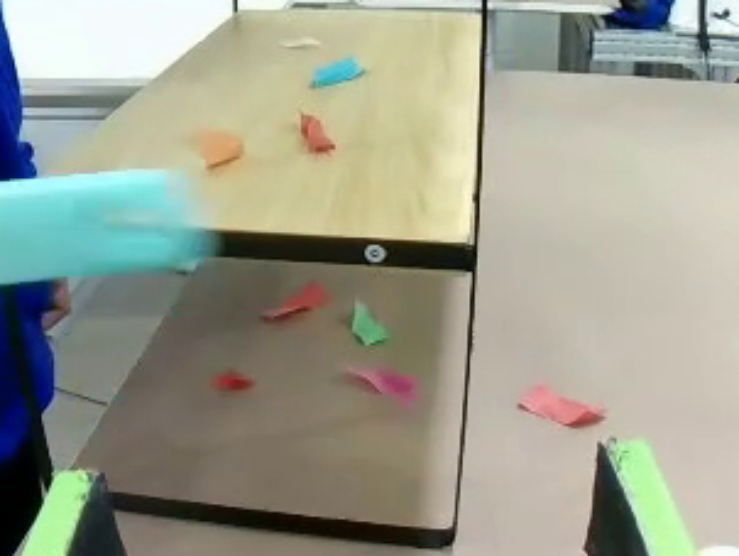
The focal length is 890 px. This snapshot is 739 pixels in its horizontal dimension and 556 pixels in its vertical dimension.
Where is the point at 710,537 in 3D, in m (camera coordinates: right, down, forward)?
(0.171, 0.130, 0.409)

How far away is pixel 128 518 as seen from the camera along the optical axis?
42.3 cm

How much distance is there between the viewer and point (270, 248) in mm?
341

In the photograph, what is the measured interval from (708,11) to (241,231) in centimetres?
194.5

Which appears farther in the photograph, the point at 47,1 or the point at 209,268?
the point at 47,1

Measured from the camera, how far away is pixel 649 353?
0.55 meters

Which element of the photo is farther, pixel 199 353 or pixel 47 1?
pixel 47 1

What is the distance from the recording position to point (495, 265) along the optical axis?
25.69 inches

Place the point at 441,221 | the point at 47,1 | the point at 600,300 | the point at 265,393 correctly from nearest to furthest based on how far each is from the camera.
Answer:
the point at 441,221 → the point at 265,393 → the point at 600,300 → the point at 47,1

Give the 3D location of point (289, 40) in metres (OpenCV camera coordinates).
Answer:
(-0.055, -0.166, 0.606)

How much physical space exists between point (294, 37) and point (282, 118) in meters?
0.17

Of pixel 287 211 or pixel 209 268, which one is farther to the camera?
pixel 209 268

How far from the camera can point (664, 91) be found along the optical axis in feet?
3.42

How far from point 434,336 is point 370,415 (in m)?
0.09

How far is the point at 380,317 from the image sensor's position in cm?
59.5

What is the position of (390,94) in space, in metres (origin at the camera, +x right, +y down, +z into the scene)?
(0.012, -0.102, 0.491)

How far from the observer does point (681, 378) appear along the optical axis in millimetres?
526

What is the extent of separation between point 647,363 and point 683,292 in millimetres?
102

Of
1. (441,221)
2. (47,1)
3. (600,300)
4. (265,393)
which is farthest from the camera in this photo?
(47,1)

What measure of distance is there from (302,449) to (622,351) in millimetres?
218

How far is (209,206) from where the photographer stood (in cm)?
35.7

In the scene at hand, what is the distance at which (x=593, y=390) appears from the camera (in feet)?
1.70

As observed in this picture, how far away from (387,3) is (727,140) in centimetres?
129.8
